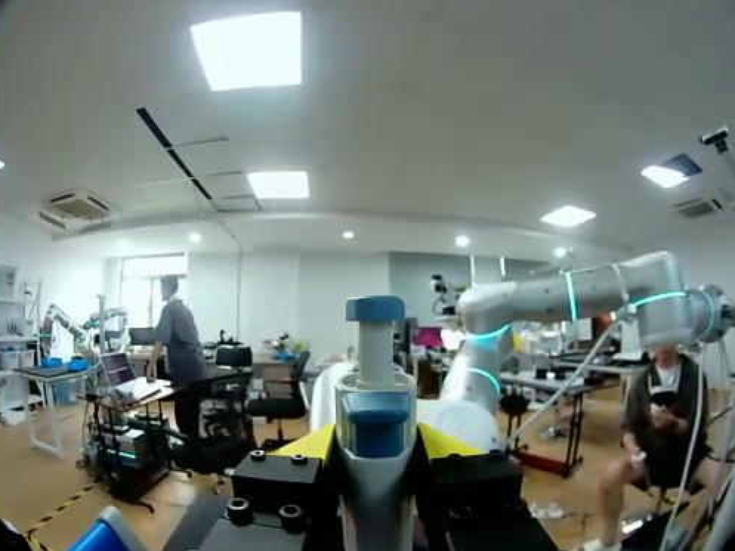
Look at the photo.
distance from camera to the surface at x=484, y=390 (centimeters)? Looks like 44.9cm.
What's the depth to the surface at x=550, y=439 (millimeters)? About 2473mm from the camera.
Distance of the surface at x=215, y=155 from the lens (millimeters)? The camera is 2387mm from the surface at x=215, y=155.
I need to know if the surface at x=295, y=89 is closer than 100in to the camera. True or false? true
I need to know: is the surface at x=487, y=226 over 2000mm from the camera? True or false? true
